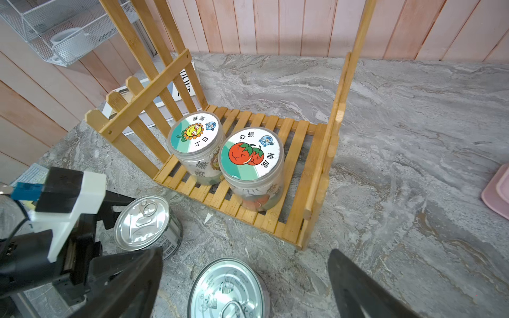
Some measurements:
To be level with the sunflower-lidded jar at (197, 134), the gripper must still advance 18.4 centimeters.
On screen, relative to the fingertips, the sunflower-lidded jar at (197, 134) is higher.
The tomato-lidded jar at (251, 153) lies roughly 14.0 centimeters from the fingertips.
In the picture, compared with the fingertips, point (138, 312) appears lower.
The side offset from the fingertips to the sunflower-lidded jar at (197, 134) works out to 7.1 centimeters left.
